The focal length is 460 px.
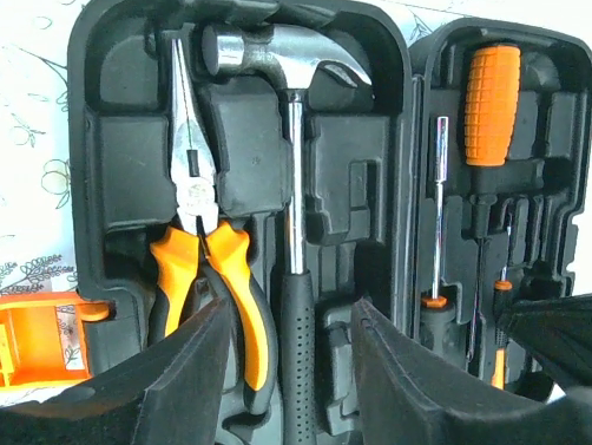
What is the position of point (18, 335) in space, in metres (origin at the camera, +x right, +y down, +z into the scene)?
(-0.108, 0.044, 0.175)

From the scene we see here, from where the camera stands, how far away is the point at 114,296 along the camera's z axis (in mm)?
161

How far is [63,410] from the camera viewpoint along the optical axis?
0.198ft

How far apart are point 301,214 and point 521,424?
0.549ft

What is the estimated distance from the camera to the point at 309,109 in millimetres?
212

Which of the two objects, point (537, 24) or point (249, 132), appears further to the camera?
point (537, 24)

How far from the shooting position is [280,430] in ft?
0.732

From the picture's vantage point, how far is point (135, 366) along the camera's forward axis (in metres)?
0.088

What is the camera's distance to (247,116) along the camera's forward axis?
18.3 cm

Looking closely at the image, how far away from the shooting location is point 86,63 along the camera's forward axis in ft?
0.487

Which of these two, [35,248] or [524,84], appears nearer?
[35,248]

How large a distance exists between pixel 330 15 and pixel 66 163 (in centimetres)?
11.9

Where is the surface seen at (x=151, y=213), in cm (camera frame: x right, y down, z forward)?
(-5.3, -0.3, 17.0)

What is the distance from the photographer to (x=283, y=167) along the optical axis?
0.632ft

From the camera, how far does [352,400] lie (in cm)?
24.2

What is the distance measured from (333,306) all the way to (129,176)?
0.118 meters

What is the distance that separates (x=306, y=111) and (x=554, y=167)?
7.47 inches

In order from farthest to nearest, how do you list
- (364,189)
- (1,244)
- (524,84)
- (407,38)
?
(524,84) → (407,38) → (364,189) → (1,244)

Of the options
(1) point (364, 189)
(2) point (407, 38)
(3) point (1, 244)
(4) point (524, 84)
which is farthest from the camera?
(4) point (524, 84)

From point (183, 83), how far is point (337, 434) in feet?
0.629

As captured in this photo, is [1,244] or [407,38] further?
[407,38]

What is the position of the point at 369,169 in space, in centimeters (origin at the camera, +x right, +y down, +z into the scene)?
(3.5, -2.5, 21.8)

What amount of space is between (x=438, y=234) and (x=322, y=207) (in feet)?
0.251
